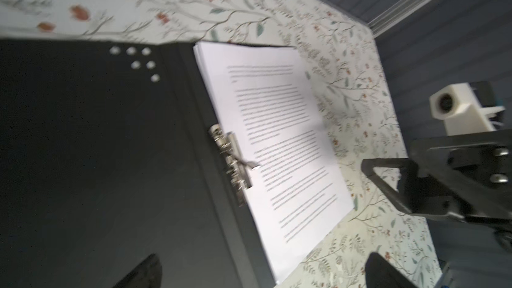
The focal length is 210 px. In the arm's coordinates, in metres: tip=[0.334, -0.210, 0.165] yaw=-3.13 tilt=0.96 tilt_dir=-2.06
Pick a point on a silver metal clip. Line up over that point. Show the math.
Silver metal clip: pixel (226, 142)
Where the gripper would land: (178, 244)
Error right in the image ≈ 0.044 m
Error up in the image ≈ 0.110 m
Image right, in the arm's axes = (cos(yaw), sin(yaw)) = (cos(-3.13), sin(-3.13)) = (-1.000, -0.012)
Image up, in the arm's axes = (-sin(yaw), cos(yaw)) = (0.012, -1.000)
Move = error right × image right + error up × image up = 0.044 × (-1.000, -0.012) + 0.110 × (0.012, -1.000) = (-0.043, -0.111) m
New position = tip + move = (0.334, -0.210) + (-0.043, -0.111) = (0.291, -0.321) m
Distance to move = √((-0.043)² + (-0.111)²) = 0.119 m
Lined up before the move (within 0.02 m)? 0.119 ≥ 0.02, so no
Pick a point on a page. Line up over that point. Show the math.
Page: pixel (257, 83)
Where the gripper would land: (178, 244)
Error right in the image ≈ 0.092 m
Error up in the image ≈ 0.212 m
Image right, in the arm's axes = (cos(yaw), sin(yaw)) = (cos(-3.13), sin(-3.13)) = (-1.000, -0.012)
Image up, in the arm's axes = (-sin(yaw), cos(yaw)) = (0.012, -1.000)
Move = error right × image right + error up × image up = 0.092 × (-1.000, -0.012) + 0.212 × (0.012, -1.000) = (-0.089, -0.213) m
New position = tip + move = (0.334, -0.210) + (-0.089, -0.213) = (0.245, -0.423) m
Distance to move = √((-0.089)² + (-0.213)²) = 0.231 m
Lined up before the move (within 0.02 m)? 0.231 ≥ 0.02, so no
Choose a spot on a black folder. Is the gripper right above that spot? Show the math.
Black folder: pixel (100, 183)
Where the gripper would land: (178, 244)
Error right in the image ≈ -0.073 m
Error up in the image ≈ 0.051 m
Image right, in the arm's axes = (cos(yaw), sin(yaw)) = (cos(-3.13), sin(-3.13)) = (-1.000, -0.012)
Image up, in the arm's axes = (-sin(yaw), cos(yaw)) = (0.012, -1.000)
Move = error right × image right + error up × image up = -0.073 × (-1.000, -0.012) + 0.051 × (0.012, -1.000) = (0.074, -0.050) m
New position = tip + move = (0.334, -0.210) + (0.074, -0.050) = (0.408, -0.260) m
Distance to move = √(0.074² + (-0.050)²) = 0.089 m
Lined up (within 0.02 m)? 0.089 ≥ 0.02, so no
